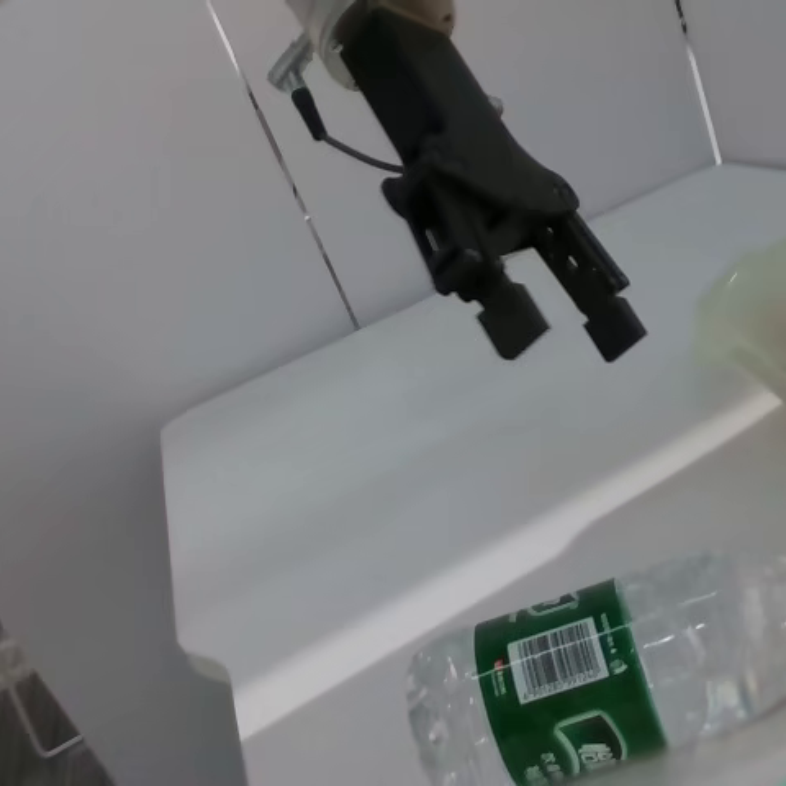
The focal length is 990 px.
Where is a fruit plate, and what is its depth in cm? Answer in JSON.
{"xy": [760, 311], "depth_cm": 58.4}
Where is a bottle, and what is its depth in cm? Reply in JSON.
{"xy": [667, 655], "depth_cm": 33.1}
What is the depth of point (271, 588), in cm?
56.4
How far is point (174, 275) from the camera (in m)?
0.891
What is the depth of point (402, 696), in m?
0.439
